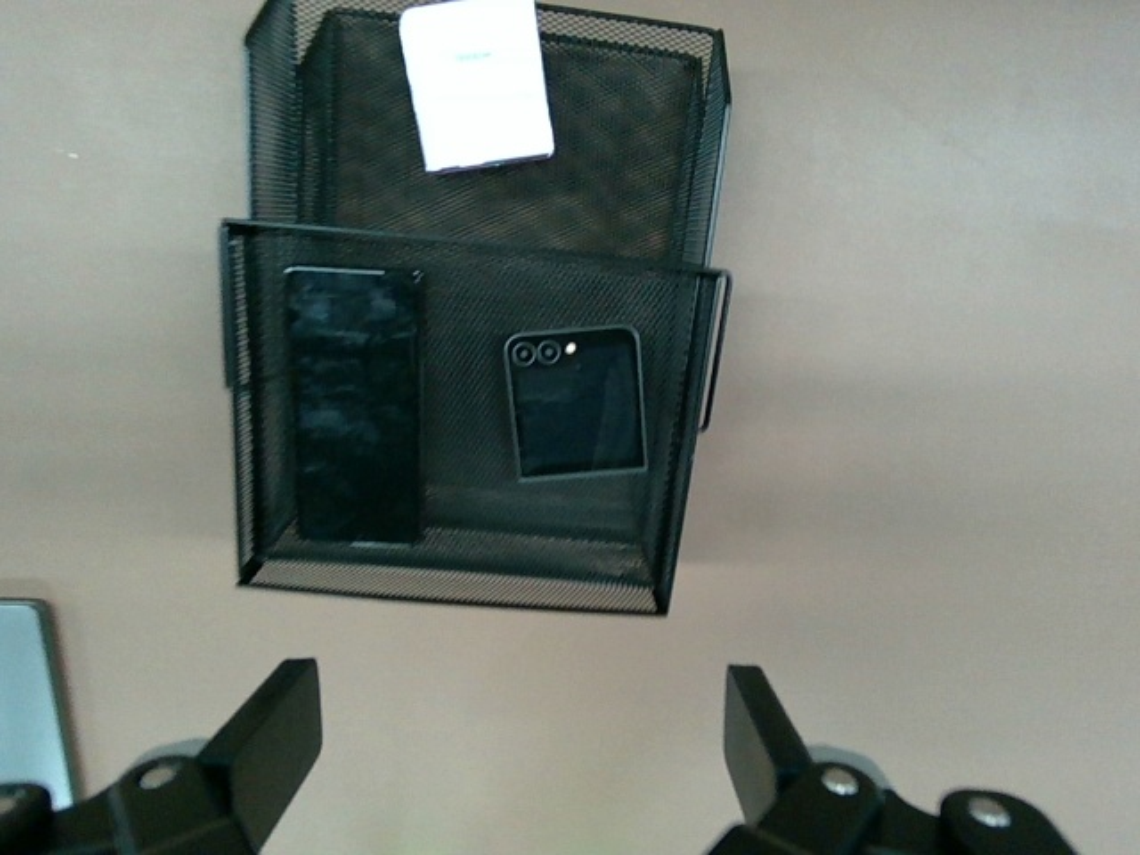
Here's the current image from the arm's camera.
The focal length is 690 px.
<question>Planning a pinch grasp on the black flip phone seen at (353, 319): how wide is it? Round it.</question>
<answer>3 inches.</answer>
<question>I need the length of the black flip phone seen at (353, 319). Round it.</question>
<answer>6 inches.</answer>
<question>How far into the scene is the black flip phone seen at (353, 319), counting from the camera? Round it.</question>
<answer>14 inches.</answer>
